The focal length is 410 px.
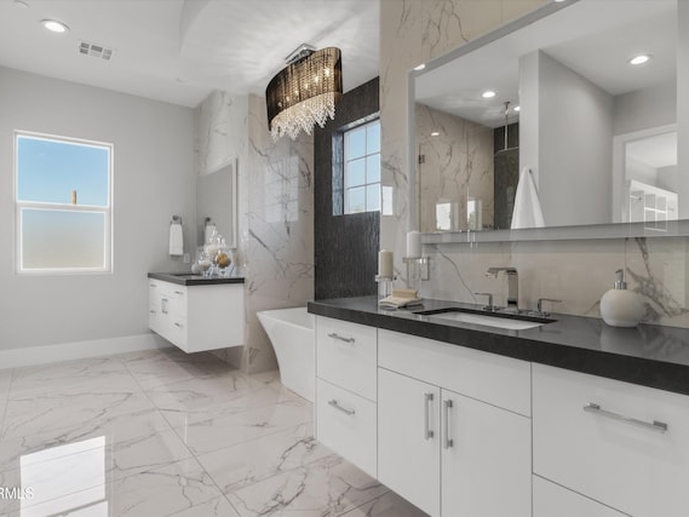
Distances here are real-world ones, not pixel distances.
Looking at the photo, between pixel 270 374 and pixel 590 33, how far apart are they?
338 cm

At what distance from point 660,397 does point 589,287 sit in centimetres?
70

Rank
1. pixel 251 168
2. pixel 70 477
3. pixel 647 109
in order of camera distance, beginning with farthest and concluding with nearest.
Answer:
pixel 251 168, pixel 70 477, pixel 647 109

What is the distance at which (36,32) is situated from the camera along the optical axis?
322cm

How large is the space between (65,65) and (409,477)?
4.53 m

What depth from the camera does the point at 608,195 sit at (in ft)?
4.91

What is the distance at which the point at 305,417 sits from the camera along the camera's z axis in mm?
2809

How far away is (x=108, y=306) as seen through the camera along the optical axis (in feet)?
14.3

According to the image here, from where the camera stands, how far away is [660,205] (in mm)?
1396

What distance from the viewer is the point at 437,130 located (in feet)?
6.94

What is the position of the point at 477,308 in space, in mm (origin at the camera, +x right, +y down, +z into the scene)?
(596, 222, 1849)

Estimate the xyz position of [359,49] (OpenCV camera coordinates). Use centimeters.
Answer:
(10, -150, 294)

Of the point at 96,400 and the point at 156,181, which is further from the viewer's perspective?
the point at 156,181

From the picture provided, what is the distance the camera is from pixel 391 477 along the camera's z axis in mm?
1612

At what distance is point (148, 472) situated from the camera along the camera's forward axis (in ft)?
6.76

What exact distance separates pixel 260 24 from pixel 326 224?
1854mm

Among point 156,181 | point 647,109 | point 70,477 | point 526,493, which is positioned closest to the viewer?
point 526,493

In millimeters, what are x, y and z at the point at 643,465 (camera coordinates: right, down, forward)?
(685, 474, 955)

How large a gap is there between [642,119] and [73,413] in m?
3.60

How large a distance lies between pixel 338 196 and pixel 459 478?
2895 mm

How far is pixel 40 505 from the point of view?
1780 millimetres

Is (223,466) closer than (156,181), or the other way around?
(223,466)

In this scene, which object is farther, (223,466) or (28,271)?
(28,271)
